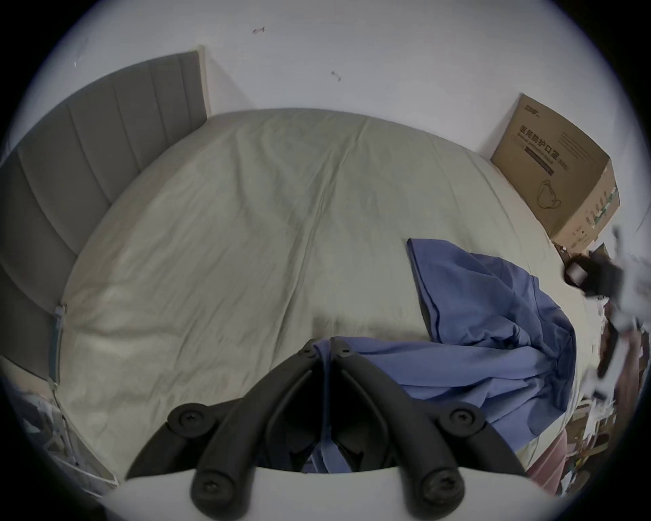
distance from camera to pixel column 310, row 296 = 0.212 meters
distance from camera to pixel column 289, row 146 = 0.410 meters
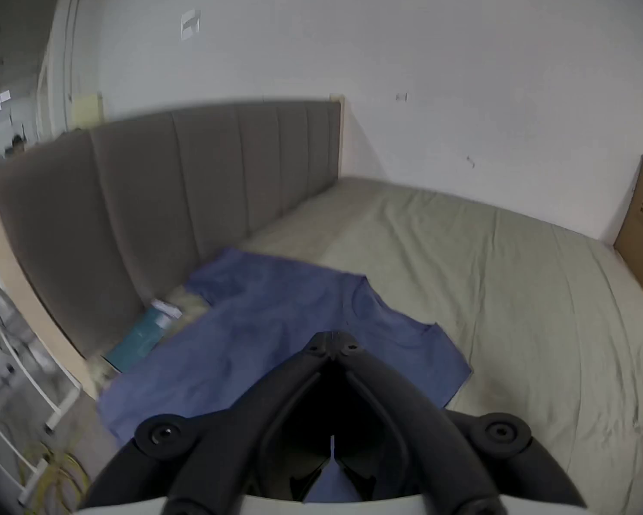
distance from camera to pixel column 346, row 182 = 1.023 meters
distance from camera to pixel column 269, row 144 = 0.582 meters
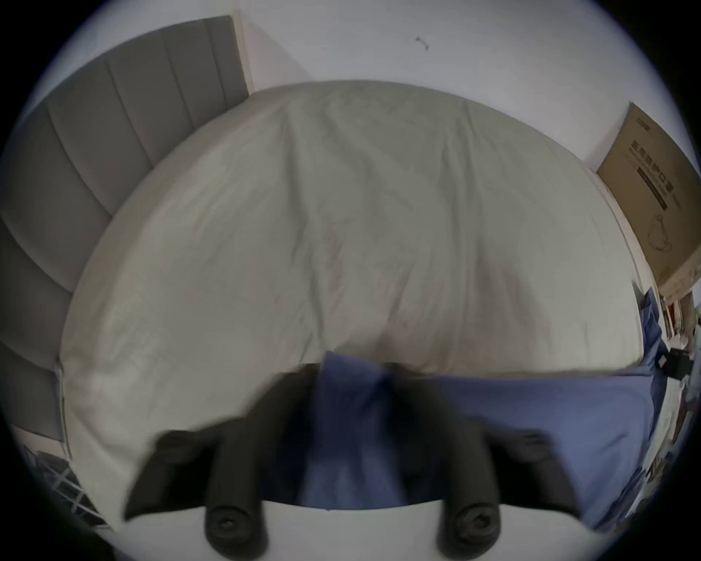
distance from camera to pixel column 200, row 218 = 0.165 meters
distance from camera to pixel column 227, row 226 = 0.158 meters
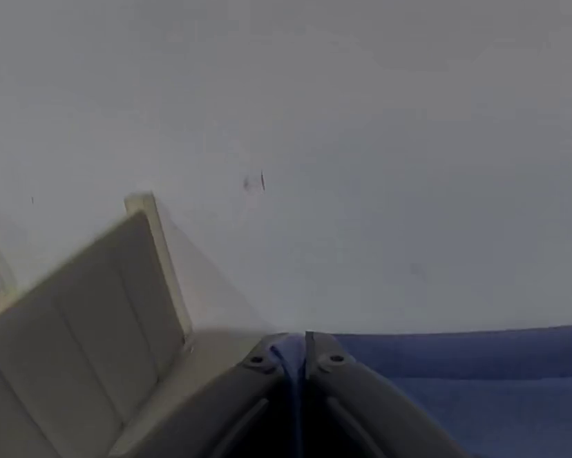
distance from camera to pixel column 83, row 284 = 0.654 meters
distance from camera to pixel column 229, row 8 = 0.660 meters
